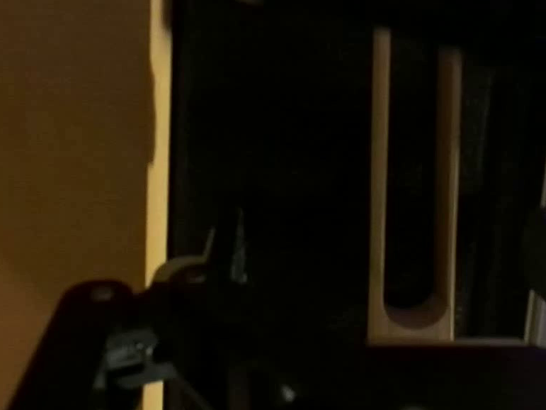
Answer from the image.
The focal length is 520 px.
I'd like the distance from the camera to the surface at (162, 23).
16.6 cm
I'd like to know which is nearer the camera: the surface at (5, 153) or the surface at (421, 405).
the surface at (421, 405)
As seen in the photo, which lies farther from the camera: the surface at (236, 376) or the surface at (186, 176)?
the surface at (186, 176)
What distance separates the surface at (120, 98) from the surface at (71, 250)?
5.3 cm
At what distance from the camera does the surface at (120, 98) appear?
16.7 cm
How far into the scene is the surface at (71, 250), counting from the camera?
17.7 cm
